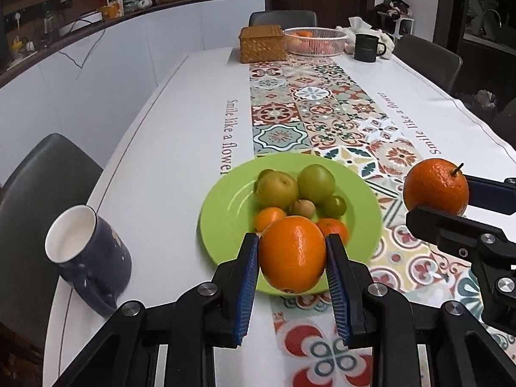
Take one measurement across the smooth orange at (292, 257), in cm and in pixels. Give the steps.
Real size ≈ 3.3 cm
Endpoints: (292, 215), (292, 293)
Size in the image = 293 - 215 = 78 px
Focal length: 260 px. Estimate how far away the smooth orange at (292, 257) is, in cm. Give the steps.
Depth = focal length * real size / size in the image = 260 * 3.3 / 78 = 11.0 cm
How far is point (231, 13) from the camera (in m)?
1.561
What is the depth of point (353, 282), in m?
0.082
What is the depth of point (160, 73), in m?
1.726
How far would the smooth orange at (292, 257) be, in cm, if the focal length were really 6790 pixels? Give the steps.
Depth = focal length * real size / size in the image = 6790 * 3.3 / 78 = 287.3 cm
